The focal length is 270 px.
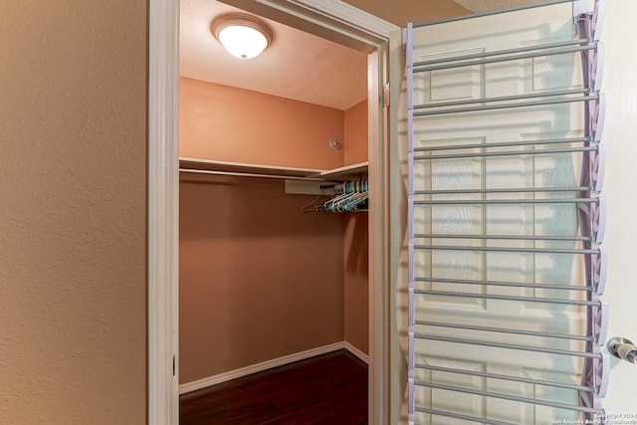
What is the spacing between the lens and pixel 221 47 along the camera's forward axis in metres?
1.86

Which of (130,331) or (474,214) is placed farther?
(474,214)

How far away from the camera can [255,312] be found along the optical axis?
2.53 metres

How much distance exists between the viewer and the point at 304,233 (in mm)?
2754

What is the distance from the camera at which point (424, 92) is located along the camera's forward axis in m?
1.11

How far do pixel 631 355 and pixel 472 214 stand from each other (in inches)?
24.4

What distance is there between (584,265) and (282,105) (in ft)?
8.32

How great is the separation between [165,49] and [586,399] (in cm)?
173

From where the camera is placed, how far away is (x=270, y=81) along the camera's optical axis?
238 cm

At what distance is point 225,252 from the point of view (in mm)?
2398

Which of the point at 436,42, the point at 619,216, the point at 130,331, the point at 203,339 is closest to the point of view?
the point at 130,331

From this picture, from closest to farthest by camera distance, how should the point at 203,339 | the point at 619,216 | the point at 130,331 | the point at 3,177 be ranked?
the point at 3,177 < the point at 130,331 < the point at 619,216 < the point at 203,339

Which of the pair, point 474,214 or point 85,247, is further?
point 474,214

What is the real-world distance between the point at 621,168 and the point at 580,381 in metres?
0.73

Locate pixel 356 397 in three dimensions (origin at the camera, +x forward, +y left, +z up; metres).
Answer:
(2.14, -0.30, -1.47)

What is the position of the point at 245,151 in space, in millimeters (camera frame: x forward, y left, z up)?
(2539, 688, 571)

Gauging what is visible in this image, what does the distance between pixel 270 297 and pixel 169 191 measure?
2006mm

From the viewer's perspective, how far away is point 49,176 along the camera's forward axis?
0.64 m

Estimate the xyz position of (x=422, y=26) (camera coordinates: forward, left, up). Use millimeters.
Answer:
(1087, -419, 749)

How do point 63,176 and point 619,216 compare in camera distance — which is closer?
point 63,176

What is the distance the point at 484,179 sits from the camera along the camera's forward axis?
1036mm

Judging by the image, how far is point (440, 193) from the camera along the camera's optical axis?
3.40 ft

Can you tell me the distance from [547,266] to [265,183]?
2136 millimetres
